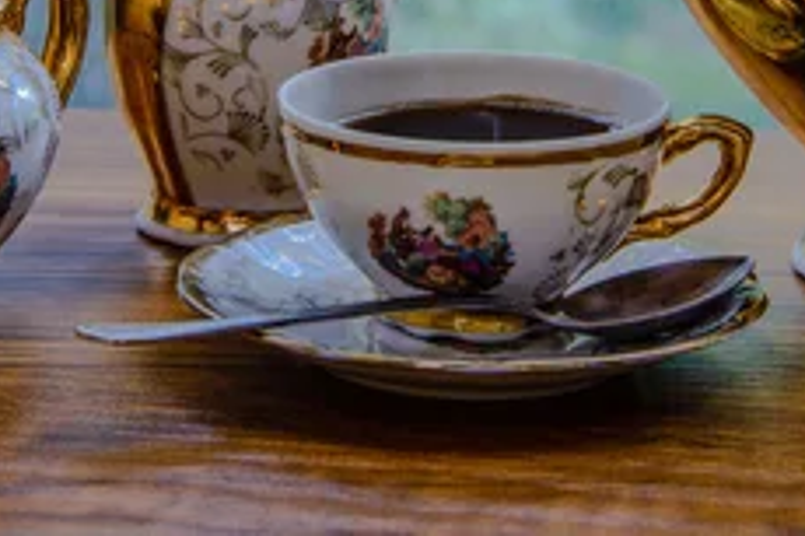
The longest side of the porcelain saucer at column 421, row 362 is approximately 12 cm.
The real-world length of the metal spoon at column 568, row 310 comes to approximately 14 cm.
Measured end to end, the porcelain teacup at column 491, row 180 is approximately 9 cm.
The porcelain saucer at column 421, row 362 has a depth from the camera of 85 cm.
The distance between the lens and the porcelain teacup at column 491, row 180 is 86 cm.
